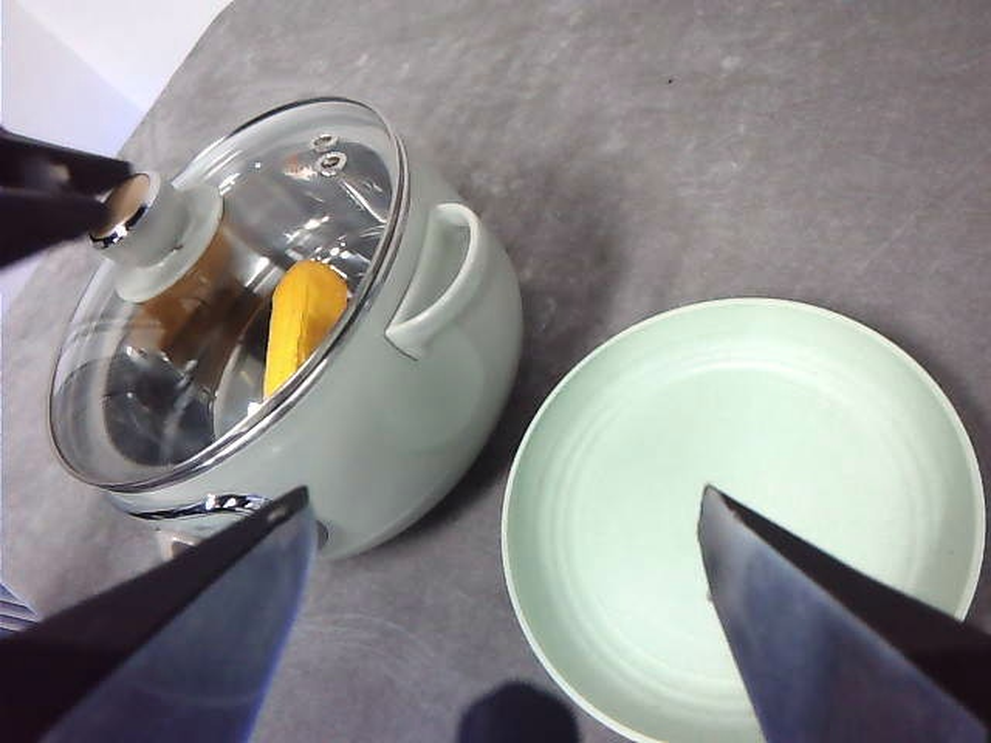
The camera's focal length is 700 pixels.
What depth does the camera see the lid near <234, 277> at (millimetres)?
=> It's roughly 446 millimetres from the lens.
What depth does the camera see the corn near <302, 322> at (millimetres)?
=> It's roughly 404 millimetres from the lens.
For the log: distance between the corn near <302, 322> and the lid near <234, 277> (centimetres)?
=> Roughly 7.6 centimetres in a straight line.
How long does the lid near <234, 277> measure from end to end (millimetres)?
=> 233 millimetres end to end.
